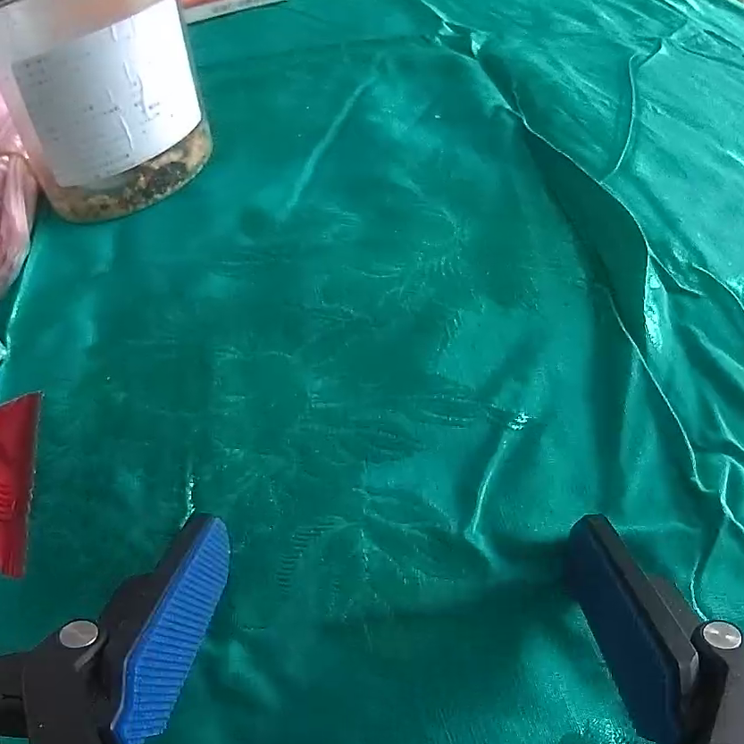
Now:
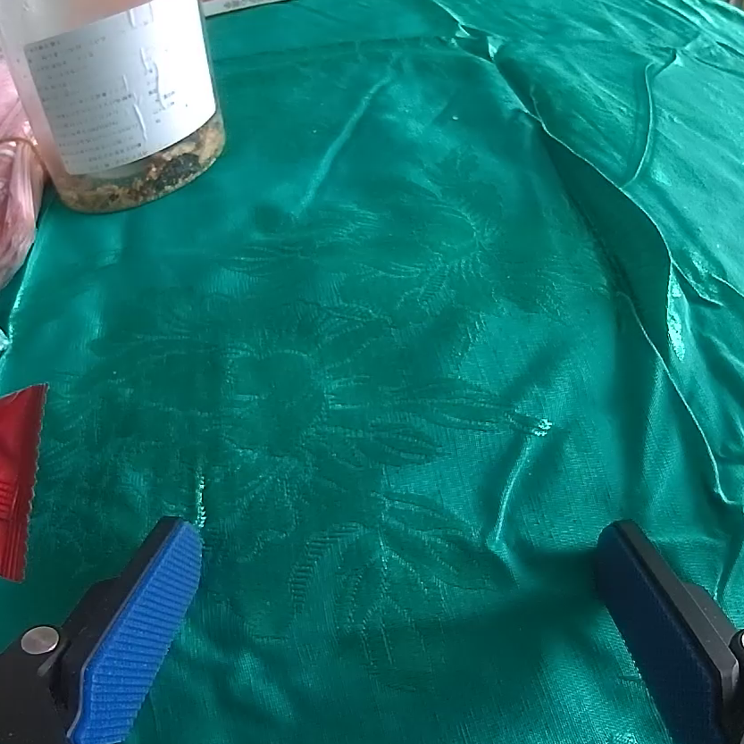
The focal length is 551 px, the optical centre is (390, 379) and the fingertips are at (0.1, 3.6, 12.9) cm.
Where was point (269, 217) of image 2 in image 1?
[256, 221]
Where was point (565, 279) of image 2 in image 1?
[543, 273]
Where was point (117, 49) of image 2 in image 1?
[102, 63]
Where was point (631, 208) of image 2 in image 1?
[608, 201]
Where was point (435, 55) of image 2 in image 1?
[419, 54]
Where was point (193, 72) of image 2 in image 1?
[176, 83]
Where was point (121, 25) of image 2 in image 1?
[104, 40]
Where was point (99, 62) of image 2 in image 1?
[85, 77]
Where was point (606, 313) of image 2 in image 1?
[583, 306]
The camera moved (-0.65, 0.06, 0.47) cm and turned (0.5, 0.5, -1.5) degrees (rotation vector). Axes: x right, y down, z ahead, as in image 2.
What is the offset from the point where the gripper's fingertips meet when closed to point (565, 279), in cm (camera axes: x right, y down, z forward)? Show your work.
Match in image 1: (543, 273)
Lens distortion: too large to triangulate
Estimated depth: about 16.6 cm
Right of the camera: about 5.5 cm
Down from the camera: about -3.2 cm
Offset = (right, down, depth) - fingertips = (5.5, -3.2, 16.6) - (0.1, 3.6, 12.9) = (5.4, -6.8, 3.7) cm
Between the fingers? no
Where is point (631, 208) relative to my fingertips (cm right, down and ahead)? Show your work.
Match in image 1: (608, 201)
Lens distortion: too large to triangulate
Estimated depth: about 17.4 cm
Right of the camera: about 8.4 cm
Down from the camera: about -6.0 cm
Offset = (right, down, depth) - fingertips = (8.4, -6.0, 17.4) - (0.1, 3.6, 12.9) = (8.3, -9.6, 4.5) cm
Between the fingers? no
